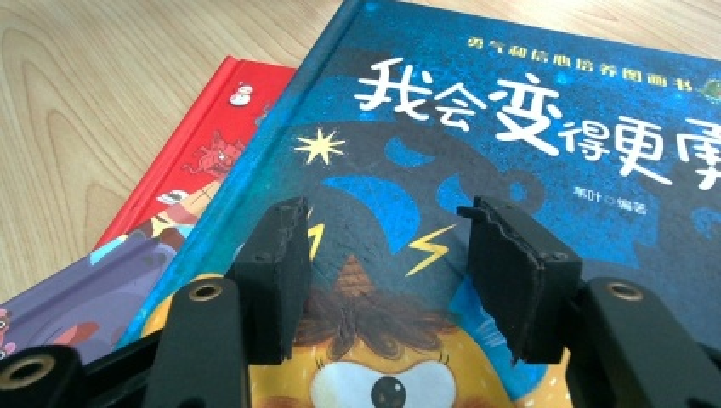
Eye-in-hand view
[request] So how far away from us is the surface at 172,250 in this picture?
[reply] 12.1 centimeters from the camera.
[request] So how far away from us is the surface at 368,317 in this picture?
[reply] 10.1 centimeters from the camera.
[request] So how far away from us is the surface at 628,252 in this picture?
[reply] 11.0 centimeters from the camera.
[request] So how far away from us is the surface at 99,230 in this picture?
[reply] 14.9 centimeters from the camera.
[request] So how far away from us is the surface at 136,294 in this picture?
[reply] 11.4 centimeters from the camera.
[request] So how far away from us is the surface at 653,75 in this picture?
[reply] 15.2 centimeters from the camera.
